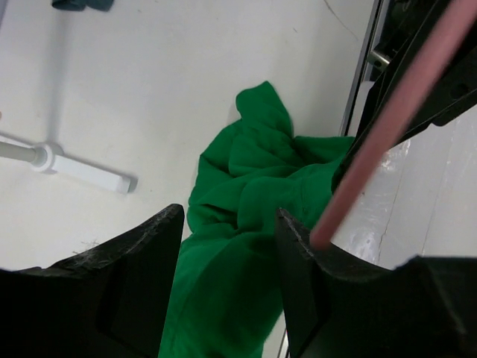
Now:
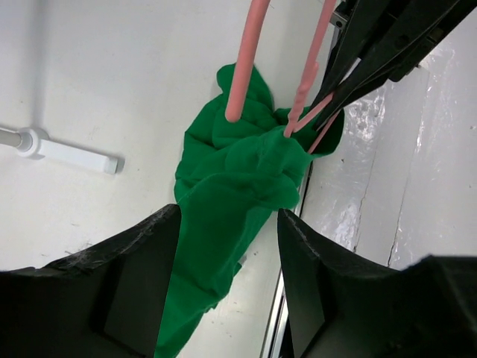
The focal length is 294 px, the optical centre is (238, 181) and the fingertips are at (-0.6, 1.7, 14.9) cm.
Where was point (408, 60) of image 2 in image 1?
[458, 106]
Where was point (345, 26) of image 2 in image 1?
[388, 67]
